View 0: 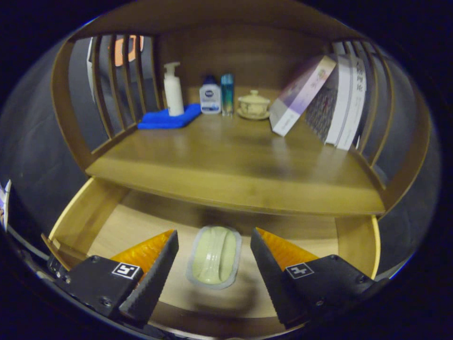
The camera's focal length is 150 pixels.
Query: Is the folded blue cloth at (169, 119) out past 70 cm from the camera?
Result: no
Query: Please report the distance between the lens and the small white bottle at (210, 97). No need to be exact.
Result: Roughly 37 cm.
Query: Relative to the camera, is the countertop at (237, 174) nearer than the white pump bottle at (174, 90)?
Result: yes
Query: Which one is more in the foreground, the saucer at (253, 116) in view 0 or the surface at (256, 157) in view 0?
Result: The surface at (256, 157) in view 0 is nearer the lens.
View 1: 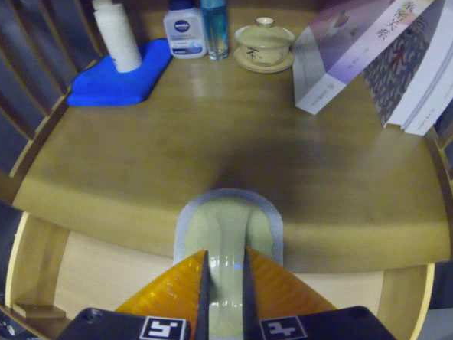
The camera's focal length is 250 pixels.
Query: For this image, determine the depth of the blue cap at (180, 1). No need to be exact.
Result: Approximately 25 cm.
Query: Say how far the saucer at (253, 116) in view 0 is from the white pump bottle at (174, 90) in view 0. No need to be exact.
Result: 22 cm
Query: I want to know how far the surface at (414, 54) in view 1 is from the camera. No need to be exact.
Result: Roughly 17 cm from the viewpoint.
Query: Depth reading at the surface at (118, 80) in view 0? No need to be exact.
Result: The camera is 22 cm from the surface at (118, 80) in view 0.
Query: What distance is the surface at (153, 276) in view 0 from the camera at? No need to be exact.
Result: Close to 6 cm.
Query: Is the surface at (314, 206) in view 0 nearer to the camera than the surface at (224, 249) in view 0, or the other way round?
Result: The surface at (314, 206) in view 0 is nearer the lens.
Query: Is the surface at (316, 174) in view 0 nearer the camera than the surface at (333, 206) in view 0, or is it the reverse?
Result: It's the surface at (333, 206) in view 0.
